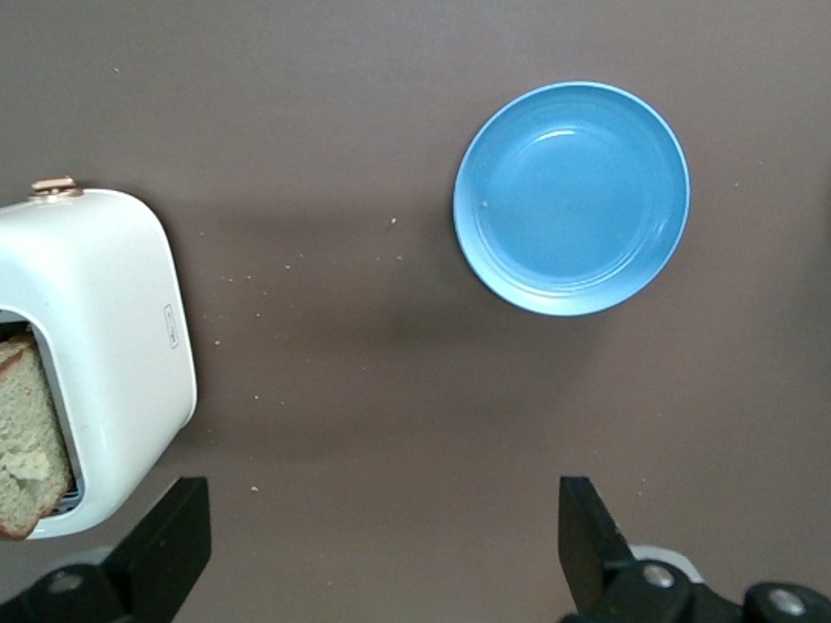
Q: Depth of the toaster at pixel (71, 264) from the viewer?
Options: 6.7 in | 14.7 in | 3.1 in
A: 14.7 in
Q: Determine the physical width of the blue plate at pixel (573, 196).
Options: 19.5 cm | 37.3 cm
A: 19.5 cm
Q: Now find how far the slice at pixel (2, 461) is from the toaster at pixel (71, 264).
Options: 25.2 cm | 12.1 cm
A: 12.1 cm
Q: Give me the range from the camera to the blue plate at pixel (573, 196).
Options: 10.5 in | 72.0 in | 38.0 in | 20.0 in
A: 20.0 in
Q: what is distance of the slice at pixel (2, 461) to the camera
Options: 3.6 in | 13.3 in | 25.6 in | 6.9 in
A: 13.3 in
